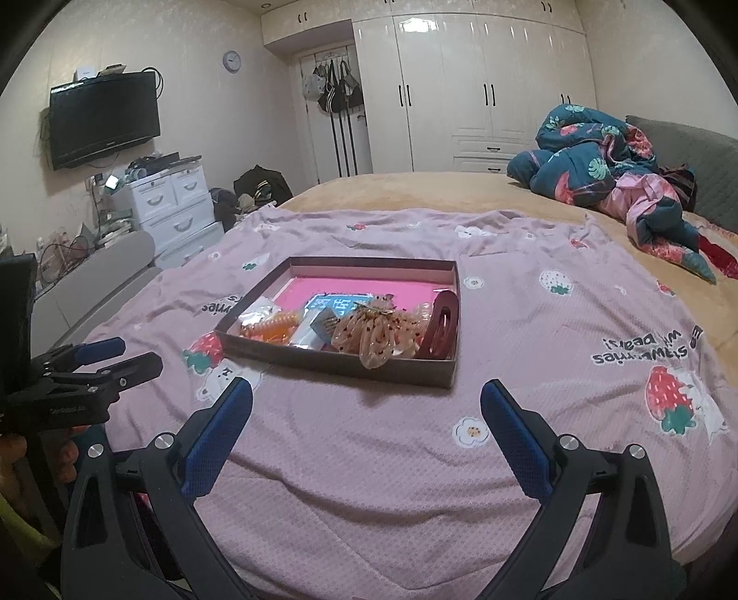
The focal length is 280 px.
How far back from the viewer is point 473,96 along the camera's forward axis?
6.378ft

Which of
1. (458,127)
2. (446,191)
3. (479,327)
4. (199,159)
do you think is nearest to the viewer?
(479,327)

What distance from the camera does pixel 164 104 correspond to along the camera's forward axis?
3.872 feet

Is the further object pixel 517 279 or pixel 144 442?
pixel 517 279

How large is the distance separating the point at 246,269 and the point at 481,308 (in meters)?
0.464

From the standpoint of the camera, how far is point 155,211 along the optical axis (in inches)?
43.29

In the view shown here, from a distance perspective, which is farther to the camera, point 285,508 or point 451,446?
point 451,446

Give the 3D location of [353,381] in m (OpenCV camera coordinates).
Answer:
(-0.014, 0.083, 0.293)

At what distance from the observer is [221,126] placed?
179.5cm

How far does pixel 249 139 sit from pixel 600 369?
286.9 cm

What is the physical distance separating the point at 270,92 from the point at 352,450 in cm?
334.7

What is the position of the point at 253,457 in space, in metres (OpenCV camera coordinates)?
(-0.103, 0.140, 0.216)

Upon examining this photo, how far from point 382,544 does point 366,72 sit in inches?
118.96

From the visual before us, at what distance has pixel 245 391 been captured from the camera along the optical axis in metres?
0.104

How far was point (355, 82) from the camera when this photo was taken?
2524mm

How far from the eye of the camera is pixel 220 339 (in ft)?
1.110

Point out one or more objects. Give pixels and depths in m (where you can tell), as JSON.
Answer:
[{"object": "grey chair", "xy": [92, 286]}, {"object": "shallow brown box", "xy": [350, 364], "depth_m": 0.286}, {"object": "dark red clip", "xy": [440, 325], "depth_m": 0.311}, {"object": "orange coil hair tie", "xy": [272, 325]}]

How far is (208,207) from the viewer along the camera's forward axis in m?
1.472
